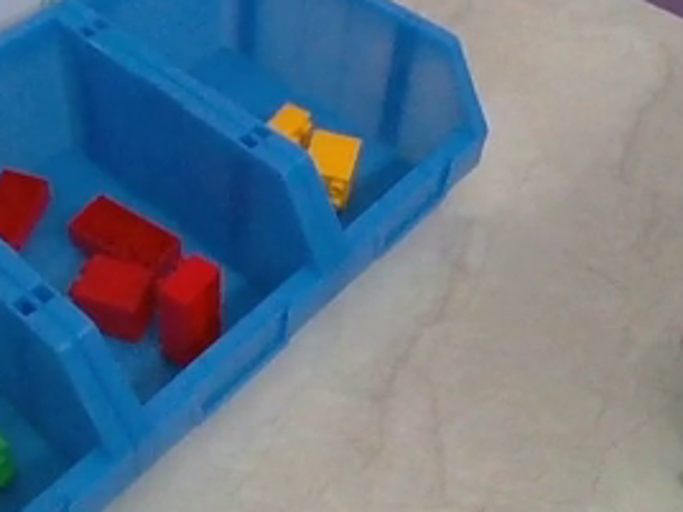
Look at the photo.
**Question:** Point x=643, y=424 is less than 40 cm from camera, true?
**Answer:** no

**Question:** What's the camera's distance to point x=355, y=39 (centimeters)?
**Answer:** 66.1

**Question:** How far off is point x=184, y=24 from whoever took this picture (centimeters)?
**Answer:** 70.2

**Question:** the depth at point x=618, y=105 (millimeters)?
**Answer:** 759

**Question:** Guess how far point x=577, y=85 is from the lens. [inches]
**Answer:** 30.3

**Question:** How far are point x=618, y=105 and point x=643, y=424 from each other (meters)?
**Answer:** 0.270

